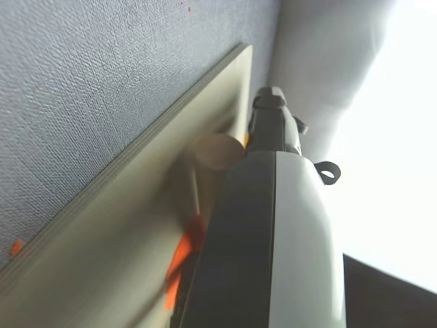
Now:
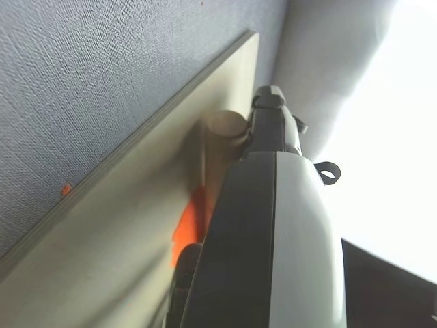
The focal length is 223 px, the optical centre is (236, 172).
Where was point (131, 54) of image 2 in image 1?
[101, 66]
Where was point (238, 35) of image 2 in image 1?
[231, 48]
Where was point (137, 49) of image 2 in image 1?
[109, 60]
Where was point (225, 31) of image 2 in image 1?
[216, 43]
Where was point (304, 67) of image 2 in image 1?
[298, 81]
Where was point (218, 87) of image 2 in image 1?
[212, 104]
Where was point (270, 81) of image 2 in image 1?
hidden
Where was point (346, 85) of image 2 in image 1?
[343, 97]
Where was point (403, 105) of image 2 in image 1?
[403, 114]
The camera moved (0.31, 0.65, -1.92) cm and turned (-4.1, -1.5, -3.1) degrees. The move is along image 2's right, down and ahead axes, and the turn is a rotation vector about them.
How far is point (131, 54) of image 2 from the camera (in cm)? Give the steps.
Same point in image 1: (101, 66)
Lens distortion: small
Without the rotation = (101, 66) rotated by (4.1, 1.5, 3.1) degrees = (110, 40)
Disparity in x = 110 - 131 = -21 px
Pixels from centre = 110 - 236 = -126 px
Depth = (focal length * move right - pixels from centre * move ahead) / disparity = (223 * 0.31 - (-126) * (-1.92)) / (-21) = (69.13 - 241.92) / (-21) = -172.79 / (-21) = 8.2 cm
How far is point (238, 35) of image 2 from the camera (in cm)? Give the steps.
Same point in image 1: (231, 48)
Lens distortion: small
Without the rotation = (231, 48) rotated by (4.1, 1.5, 3.1) degrees = (244, 26)
Disparity in y = 26 - 35 = -9 px, too small to triangulate
Estimated depth ~ 15.2 cm
